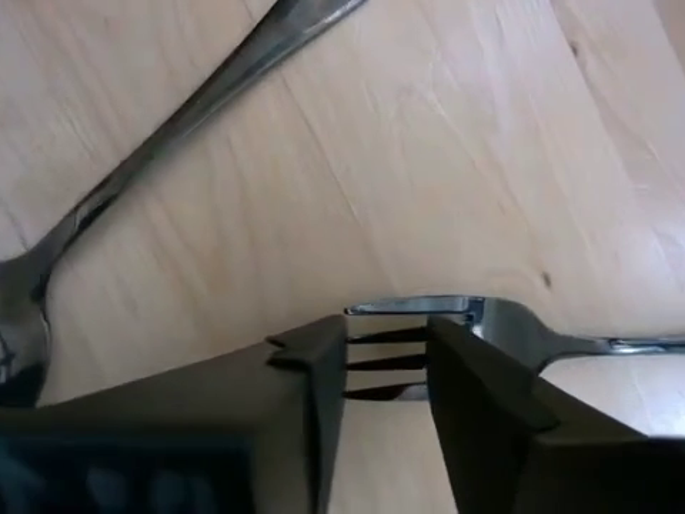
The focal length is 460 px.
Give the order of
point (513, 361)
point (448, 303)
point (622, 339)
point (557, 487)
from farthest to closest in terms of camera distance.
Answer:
point (622, 339), point (448, 303), point (513, 361), point (557, 487)

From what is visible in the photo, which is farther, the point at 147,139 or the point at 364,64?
the point at 364,64

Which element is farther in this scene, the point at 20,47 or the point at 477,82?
the point at 477,82

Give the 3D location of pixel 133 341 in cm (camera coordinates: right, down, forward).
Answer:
(-4.2, 1.7, 9.1)

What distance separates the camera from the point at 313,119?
110 mm

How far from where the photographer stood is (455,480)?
87 mm

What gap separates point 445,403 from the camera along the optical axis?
9.1 centimetres

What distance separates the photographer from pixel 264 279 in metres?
0.100

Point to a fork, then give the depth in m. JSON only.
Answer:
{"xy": [611, 343], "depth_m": 0.132}

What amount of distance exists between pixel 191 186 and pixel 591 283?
0.375ft

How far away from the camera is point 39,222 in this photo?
0.088 metres

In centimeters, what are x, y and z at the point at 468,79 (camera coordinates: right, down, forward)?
(3.5, -4.9, 12.8)

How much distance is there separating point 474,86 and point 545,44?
3.4 cm

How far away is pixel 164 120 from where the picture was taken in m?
0.098

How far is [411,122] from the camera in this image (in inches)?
4.68

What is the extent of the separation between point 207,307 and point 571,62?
0.132 meters

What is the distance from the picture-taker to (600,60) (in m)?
0.150

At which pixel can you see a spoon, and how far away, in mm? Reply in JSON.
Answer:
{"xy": [83, 216], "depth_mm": 90}
